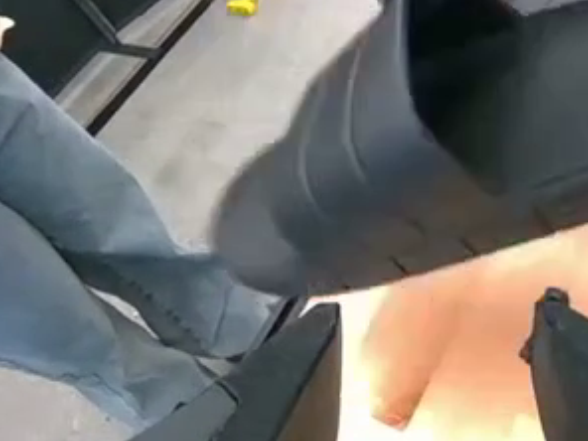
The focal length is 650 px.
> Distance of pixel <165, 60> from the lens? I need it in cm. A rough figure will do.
222 centimeters
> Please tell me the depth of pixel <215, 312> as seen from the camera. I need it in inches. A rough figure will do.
50 inches
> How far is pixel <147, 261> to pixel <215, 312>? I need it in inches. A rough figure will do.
8 inches
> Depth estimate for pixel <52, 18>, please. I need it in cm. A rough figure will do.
215 centimeters
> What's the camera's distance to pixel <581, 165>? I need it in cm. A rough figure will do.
19 centimeters
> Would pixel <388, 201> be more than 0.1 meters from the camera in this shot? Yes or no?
yes
